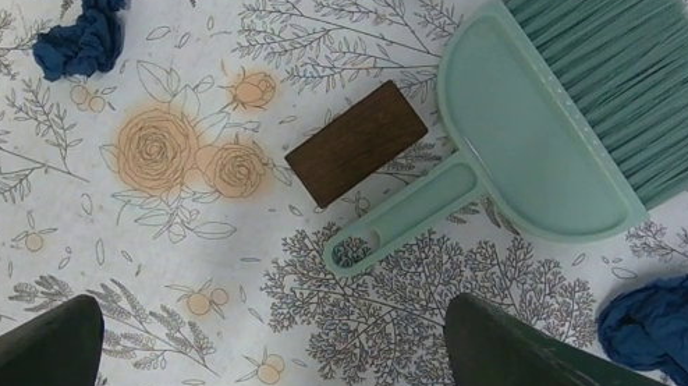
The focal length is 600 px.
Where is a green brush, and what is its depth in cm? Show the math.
Location: (596, 106)
Opposite edges: (451, 41), (577, 240)
Size in the image = sqrt((577 - 451)**2 + (240 - 41)**2) = 236 px
Real size ~ 10.8 cm
Depth = focal length * real size / size in the image = 600 * 10.8 / 236 = 27.5 cm
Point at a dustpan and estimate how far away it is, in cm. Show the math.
Location: (529, 156)
Opposite edges: (335, 271), (574, 105)
Size in the image = sqrt((574 - 335)**2 + (271 - 105)**2) = 291 px
Real size ~ 13.0 cm
Depth = focal length * real size / size in the image = 600 * 13.0 / 291 = 26.8 cm
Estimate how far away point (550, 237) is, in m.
0.273
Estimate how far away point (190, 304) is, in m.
0.294
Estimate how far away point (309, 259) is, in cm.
28.9
